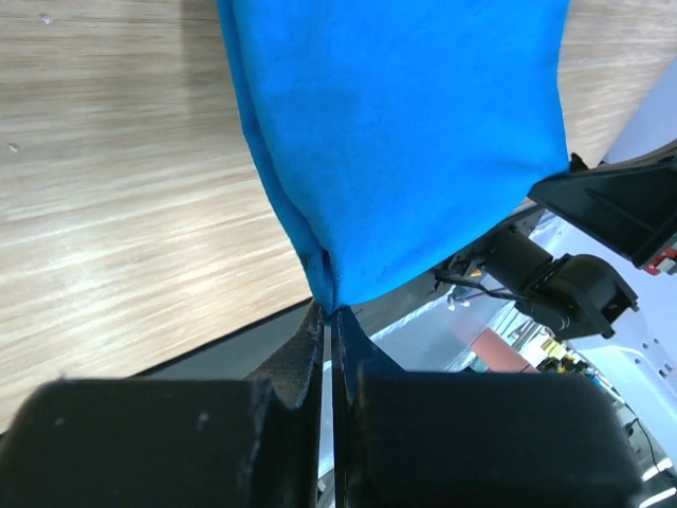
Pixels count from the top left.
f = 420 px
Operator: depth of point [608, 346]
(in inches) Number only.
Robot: 16.1
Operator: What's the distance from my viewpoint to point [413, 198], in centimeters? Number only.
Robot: 19.2
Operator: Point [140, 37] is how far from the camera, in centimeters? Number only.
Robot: 13.7
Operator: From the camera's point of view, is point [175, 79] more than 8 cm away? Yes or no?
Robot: Yes.
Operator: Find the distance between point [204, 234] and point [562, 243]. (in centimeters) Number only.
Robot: 72.5
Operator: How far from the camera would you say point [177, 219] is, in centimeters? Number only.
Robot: 19.5
